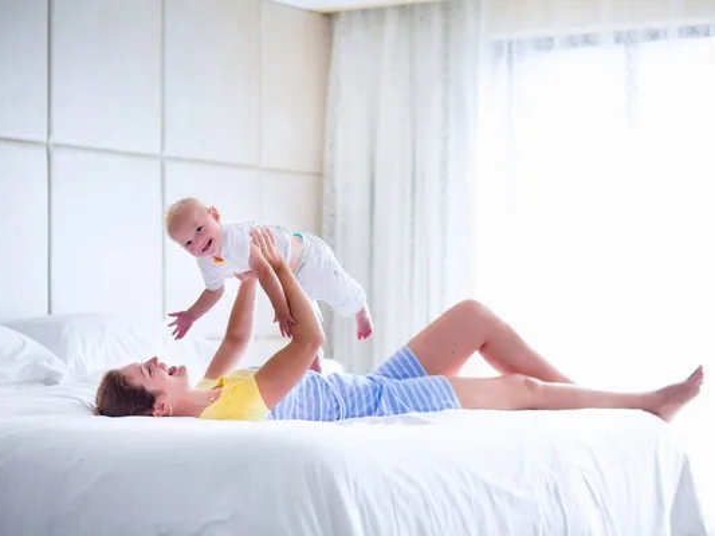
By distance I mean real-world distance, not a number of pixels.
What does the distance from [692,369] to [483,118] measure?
145 centimetres

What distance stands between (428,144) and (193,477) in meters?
3.43

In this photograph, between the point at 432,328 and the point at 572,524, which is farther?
the point at 432,328

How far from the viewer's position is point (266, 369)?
2.54m

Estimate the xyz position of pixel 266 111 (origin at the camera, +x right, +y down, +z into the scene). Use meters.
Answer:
(-0.41, -0.71, 5.15)

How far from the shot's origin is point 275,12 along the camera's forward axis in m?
5.22

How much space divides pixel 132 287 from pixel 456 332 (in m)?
1.68

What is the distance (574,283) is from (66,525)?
10.5 ft

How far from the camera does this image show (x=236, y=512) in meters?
1.97

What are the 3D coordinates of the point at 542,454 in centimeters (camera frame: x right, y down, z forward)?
(41, 41, 249)

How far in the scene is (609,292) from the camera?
4852 mm

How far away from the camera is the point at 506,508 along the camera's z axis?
2286mm

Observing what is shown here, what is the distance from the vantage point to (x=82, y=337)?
11.9 feet

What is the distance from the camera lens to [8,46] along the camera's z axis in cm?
388

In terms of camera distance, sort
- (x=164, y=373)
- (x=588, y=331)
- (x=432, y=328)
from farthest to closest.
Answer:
(x=588, y=331), (x=432, y=328), (x=164, y=373)

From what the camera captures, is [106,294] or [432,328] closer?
[432,328]

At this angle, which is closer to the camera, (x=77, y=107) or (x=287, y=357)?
(x=287, y=357)

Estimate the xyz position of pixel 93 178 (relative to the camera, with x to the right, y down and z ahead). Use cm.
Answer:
(-98, -33, 421)

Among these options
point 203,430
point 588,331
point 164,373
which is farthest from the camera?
point 588,331

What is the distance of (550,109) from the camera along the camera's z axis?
16.5 feet

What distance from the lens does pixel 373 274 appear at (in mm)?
5422

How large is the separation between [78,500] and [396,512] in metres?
0.60

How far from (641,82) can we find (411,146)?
111 cm
